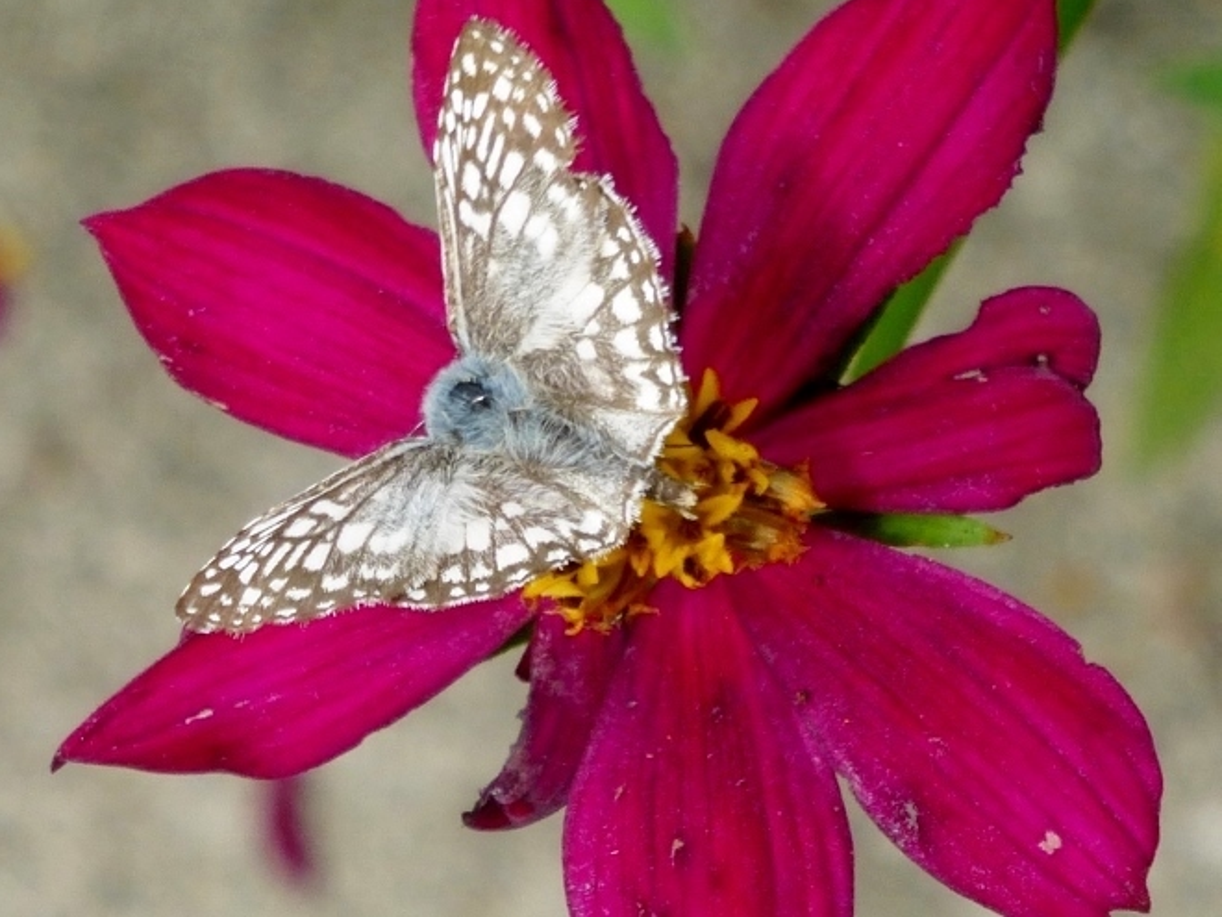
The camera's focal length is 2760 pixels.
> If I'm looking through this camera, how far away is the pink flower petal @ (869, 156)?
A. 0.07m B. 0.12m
B.
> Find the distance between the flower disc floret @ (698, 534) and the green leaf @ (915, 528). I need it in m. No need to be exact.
0.01m
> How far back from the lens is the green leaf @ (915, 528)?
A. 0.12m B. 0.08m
A.
